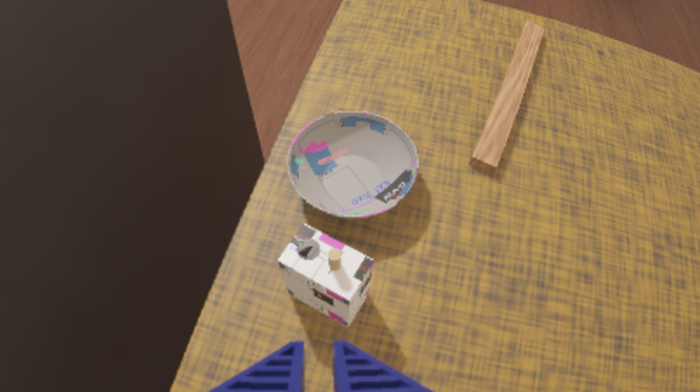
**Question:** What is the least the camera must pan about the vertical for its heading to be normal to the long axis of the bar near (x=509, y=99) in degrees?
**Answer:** 62

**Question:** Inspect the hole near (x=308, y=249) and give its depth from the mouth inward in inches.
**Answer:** 0.6

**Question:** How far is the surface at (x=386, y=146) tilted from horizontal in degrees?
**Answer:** 43

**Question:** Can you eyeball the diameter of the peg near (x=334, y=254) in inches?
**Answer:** 0.4

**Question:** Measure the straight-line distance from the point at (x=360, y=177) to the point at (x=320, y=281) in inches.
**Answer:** 6.4

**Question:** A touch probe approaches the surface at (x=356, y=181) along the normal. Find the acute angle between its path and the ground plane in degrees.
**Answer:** 90

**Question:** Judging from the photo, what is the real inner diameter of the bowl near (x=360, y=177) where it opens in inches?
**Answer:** 4.8

